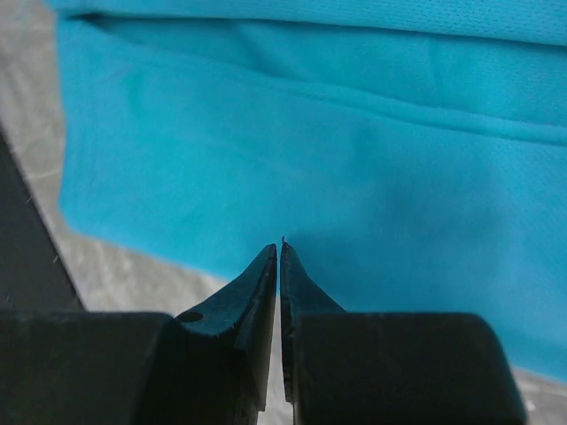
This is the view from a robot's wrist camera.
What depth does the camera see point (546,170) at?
Depth: 121 millimeters.
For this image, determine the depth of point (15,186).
The depth is 217 millimeters.
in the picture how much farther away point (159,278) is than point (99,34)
Looks like 50 millimeters.
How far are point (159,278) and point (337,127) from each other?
~136 millimeters
